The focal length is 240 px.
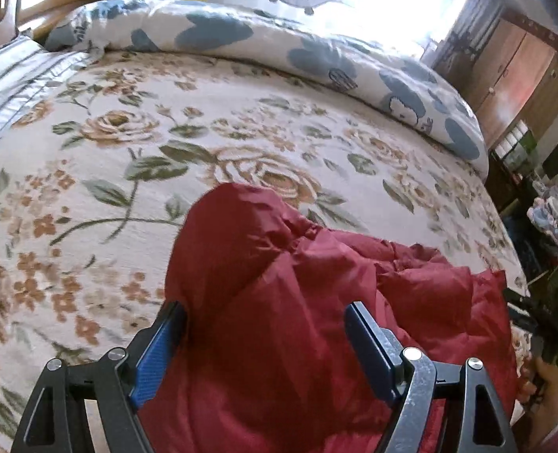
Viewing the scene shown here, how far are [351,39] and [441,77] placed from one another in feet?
2.043

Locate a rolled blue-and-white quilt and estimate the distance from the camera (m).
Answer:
[276, 40], 0.573 m

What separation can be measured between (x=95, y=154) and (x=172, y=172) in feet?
0.433

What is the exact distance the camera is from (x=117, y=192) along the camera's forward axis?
10.06 inches

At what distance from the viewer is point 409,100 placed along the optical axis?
71.1 centimetres

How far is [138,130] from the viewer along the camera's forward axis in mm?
326

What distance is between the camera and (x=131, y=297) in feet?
0.648

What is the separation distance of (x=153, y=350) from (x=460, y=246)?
61.4 centimetres

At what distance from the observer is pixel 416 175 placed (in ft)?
1.814

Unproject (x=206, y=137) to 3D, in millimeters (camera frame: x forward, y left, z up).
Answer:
(365, 116, 147)

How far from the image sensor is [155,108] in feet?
1.212

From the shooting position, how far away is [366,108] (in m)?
0.712

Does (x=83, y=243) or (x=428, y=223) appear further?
(x=428, y=223)

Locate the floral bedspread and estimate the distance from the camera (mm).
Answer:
(98, 178), 254 mm

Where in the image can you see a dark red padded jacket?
[276,296]

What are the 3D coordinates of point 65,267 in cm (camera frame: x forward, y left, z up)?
(18.1, 22.7, -4.1)

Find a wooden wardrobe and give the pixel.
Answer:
(512, 72)

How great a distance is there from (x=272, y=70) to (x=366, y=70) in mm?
314

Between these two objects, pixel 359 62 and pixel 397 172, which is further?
pixel 359 62

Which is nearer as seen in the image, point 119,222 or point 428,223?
point 119,222

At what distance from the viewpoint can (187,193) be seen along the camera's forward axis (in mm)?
293
